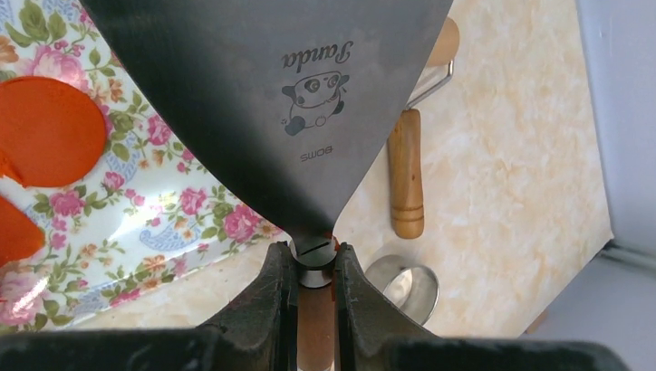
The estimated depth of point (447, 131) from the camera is 39.1 centimetres.
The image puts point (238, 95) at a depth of 8.6 centimetres.
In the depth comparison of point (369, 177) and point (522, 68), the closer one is point (369, 177).
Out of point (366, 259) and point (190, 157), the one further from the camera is point (366, 259).
